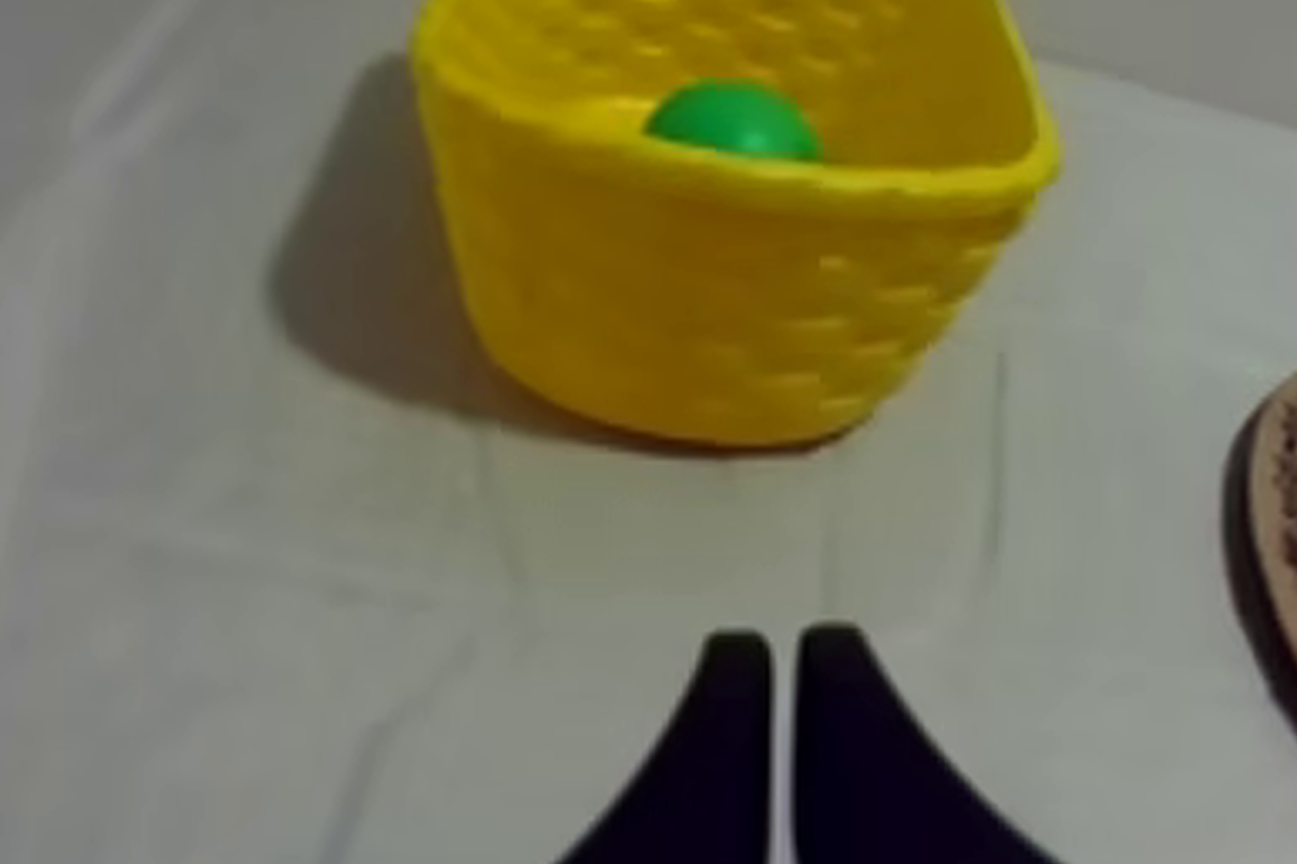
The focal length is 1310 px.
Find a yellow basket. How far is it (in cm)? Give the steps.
Position in the image: (717, 310)
Endpoints: (412, 55), (999, 251)
Apparent size = √((999 - 412)² + (251 - 55)²) = 619 px
True size ≈ 17.3 cm
Depth = focal length × true size / apparent size = 1310 × 17.3 / 619 = 36.6 cm
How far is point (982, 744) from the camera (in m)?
0.35
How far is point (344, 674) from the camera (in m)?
0.32
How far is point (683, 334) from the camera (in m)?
0.37
